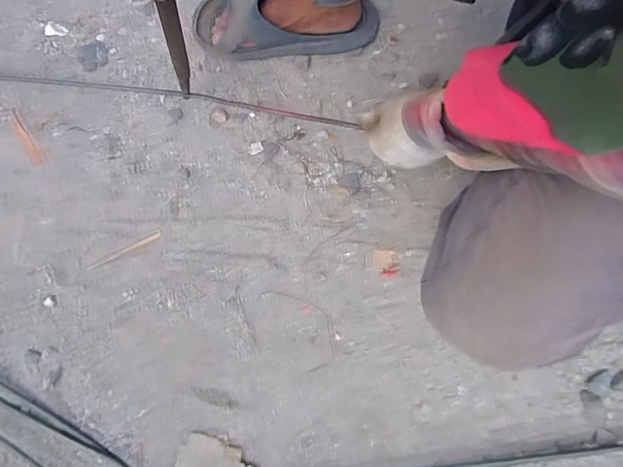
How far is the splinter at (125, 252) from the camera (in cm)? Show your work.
Endpoints: (89, 269), (161, 234)
Physical size: about 11.0 cm
Size in pixels = sqrt((161 - 89)^2 + (269 - 234)^2) = 80 px
Focal length: about 460 px
Distance from the camera = focal length * physical size / size in pixels = 460 * 11.0 / 80 = 63.2 cm
